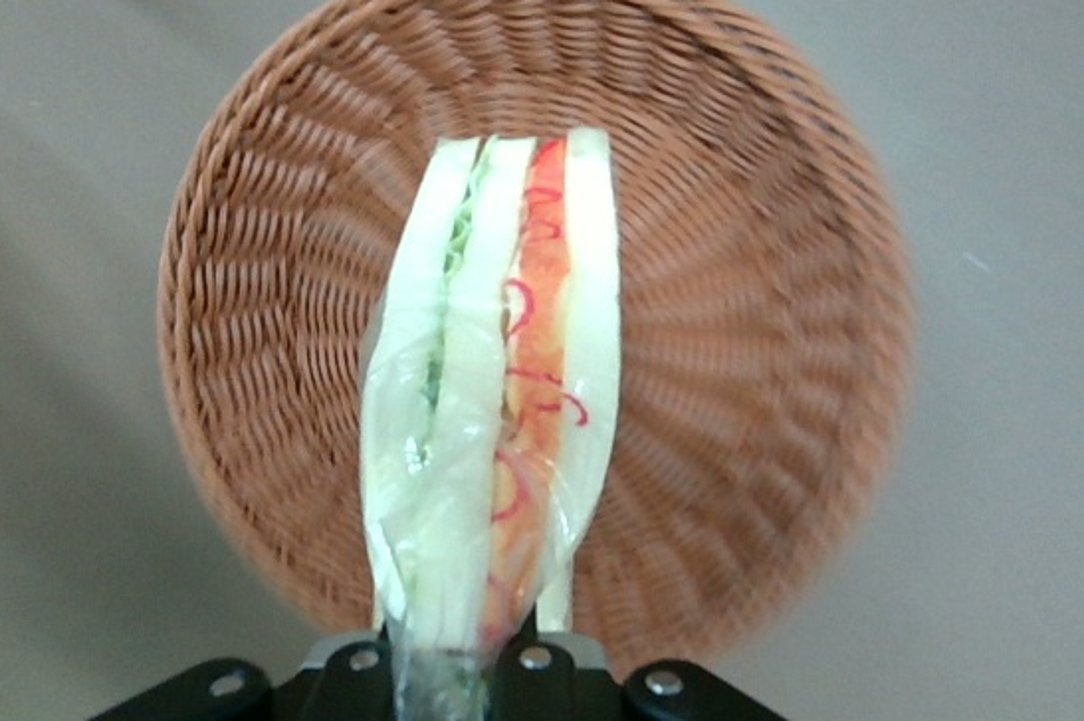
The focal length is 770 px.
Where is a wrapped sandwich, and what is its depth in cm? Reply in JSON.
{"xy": [492, 430], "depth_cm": 14.1}
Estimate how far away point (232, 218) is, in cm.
32.0
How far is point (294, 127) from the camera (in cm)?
31.1
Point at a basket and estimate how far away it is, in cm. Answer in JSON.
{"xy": [746, 304], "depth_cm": 32.2}
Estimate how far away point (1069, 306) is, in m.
0.319
